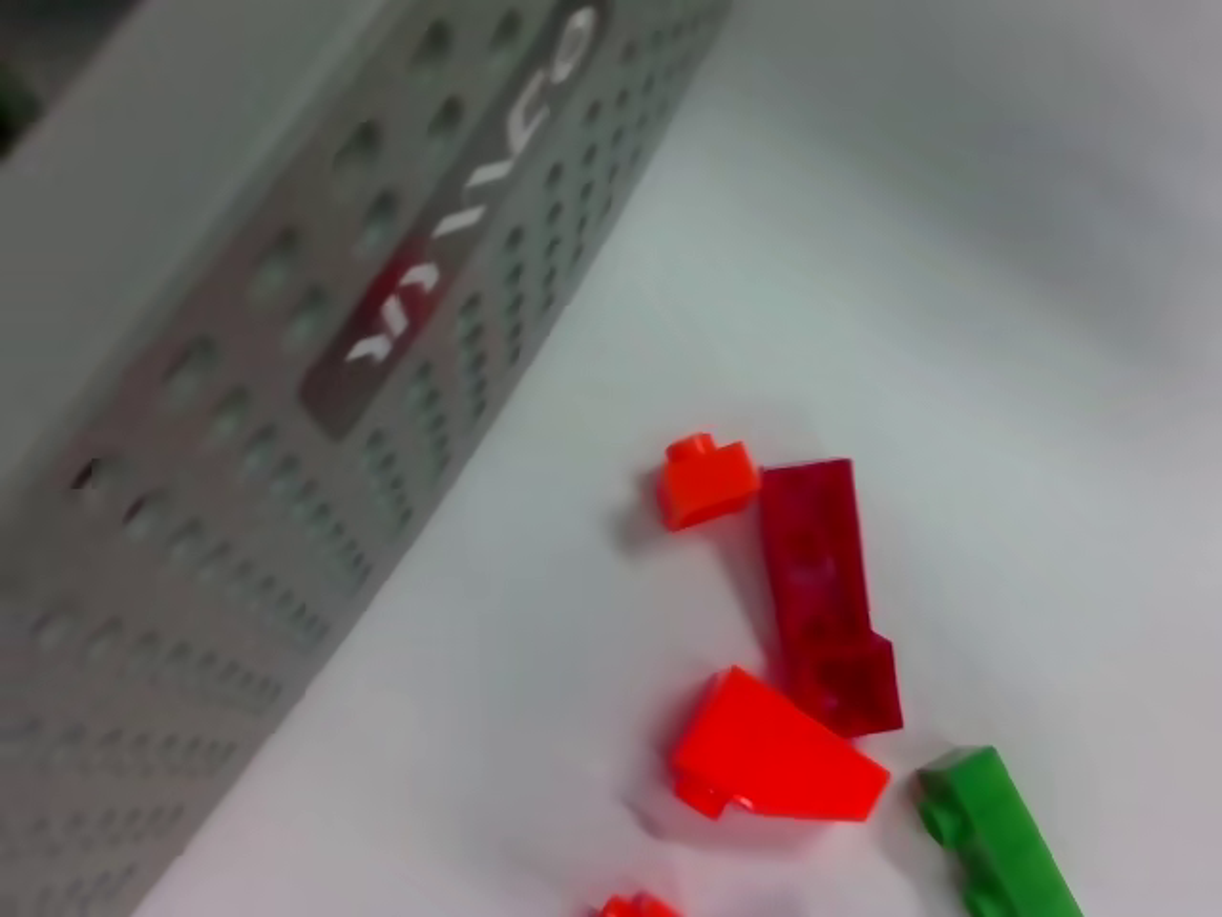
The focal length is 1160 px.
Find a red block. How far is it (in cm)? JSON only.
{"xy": [768, 747], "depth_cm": 19.2}
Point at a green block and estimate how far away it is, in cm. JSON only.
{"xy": [993, 841], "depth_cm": 18.7}
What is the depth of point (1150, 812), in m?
0.207
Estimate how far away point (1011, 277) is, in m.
0.230
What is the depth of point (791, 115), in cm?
23.4
